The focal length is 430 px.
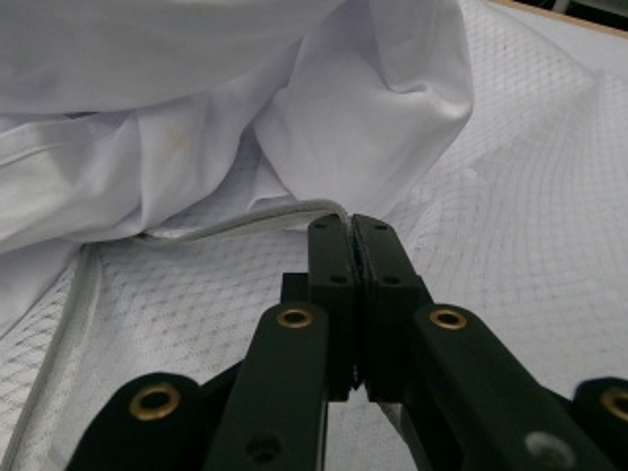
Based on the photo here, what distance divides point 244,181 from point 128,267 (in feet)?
0.219

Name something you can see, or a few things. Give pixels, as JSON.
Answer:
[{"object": "mesh bag", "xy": [581, 244]}]

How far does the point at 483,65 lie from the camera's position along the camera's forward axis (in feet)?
0.930

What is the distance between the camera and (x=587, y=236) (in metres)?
0.195

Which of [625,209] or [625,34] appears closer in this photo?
[625,209]

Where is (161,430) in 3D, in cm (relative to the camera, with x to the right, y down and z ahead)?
(-1.8, 2.3, 5.0)

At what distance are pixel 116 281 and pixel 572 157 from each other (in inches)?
9.19

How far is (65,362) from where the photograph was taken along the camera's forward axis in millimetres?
153

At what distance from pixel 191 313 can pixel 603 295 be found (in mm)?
168

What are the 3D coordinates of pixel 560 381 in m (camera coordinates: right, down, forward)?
(0.088, 0.052, 0.153)

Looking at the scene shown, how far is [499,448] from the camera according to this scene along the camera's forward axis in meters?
0.046

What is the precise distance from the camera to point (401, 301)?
0.076m

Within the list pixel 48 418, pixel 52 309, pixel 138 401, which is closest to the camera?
pixel 138 401

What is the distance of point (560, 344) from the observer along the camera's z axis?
162 millimetres

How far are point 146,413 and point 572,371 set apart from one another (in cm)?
15.7

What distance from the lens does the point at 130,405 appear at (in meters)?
0.054

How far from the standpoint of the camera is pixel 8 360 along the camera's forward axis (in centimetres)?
15.1

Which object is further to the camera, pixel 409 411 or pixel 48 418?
pixel 48 418
